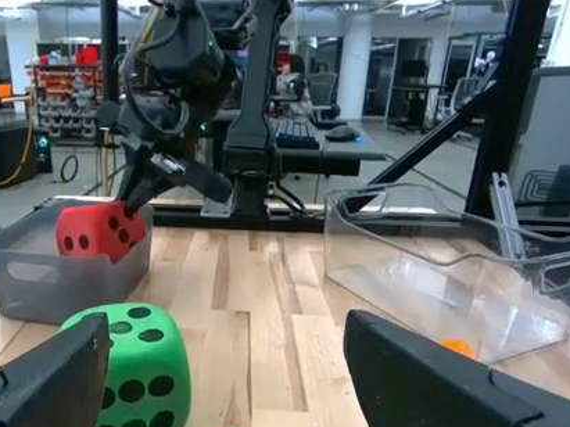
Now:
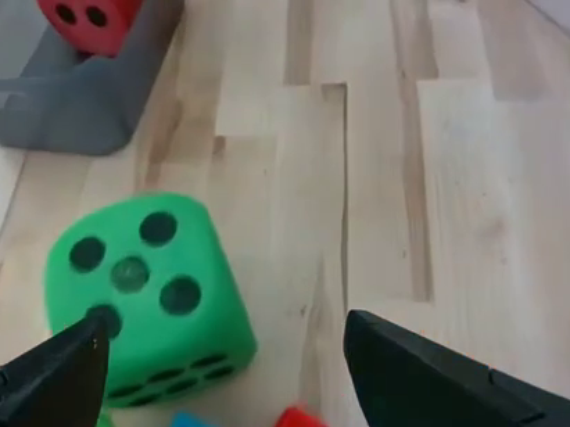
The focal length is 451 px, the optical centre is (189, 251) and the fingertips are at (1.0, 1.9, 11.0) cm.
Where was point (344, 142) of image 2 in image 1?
[248, 336]
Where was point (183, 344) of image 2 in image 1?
[150, 356]
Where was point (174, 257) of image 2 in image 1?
[148, 322]
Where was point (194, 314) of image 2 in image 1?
[159, 342]
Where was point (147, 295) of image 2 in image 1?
[130, 335]
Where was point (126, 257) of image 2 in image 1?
[118, 321]
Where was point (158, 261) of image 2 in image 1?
[138, 323]
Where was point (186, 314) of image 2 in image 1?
[154, 341]
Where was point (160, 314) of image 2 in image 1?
[138, 341]
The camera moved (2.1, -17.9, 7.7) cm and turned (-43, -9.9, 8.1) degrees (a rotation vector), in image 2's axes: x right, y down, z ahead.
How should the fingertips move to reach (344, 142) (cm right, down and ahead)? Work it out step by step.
Match in image 1: (248, 336)
Lens distortion: small
Corrected for the turn = (248, 336) rotated by (43, 9.9, -8.1) degrees = (337, -58)
Parallax in y = -58 - 142 = -200 px
Pixels from centre = -58 - 251 = -309 px
Depth = (focal length * move down - pixels from centre * move ahead) / parallax = (451 * (-17.9) - (-309) * 7.7) / (-200) = (-8072.9 - (-2379.3)) / (-200) = -5693.6 / (-200) = 28.5 cm
Right of the camera = (x - centre x) * depth / focal length = (344 - 189) * 28.5 / 451 = 9.8 cm
Down from the camera = (y - centre y) * depth / focal length = (142 - 251) * 28.5 / 451 = -6.9 cm
From the fingertips = (right, down, depth) - fingertips = (9.8, -6.9, 28.5) - (1.0, 1.9, 11.0) = (8.8, -8.8, 17.5) cm
Between the fingers? no
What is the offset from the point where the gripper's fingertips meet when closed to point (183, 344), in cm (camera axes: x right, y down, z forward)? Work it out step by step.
Match in image 1: (150, 356)
Lens distortion: small
Corrected for the turn = (150, 356) rotated by (43, 9.9, -8.1) degrees = (222, -9)
Parallax in y = -9 - 344 = -353 px
Pixels from centre = -9 - 251 = -260 px
Depth = (focal length * move down - pixels from centre * move ahead) / parallax = (451 * (-17.9) - (-260) * 7.7) / (-353) = (-8072.9 - (-2002)) / (-353) = -6070.9 / (-353) = 17.2 cm
Right of the camera = (x - centre x) * depth / focal length = (183 - 189) * 17.2 / 451 = -0.2 cm
Down from the camera = (y - centre y) * depth / focal length = (344 - 251) * 17.2 / 451 = 3.5 cm
From the fingertips = (right, down, depth) - fingertips = (-0.2, 3.5, 17.2) - (1.0, 1.9, 11.0) = (-1.2, 1.6, 6.2) cm
Between the fingers? no
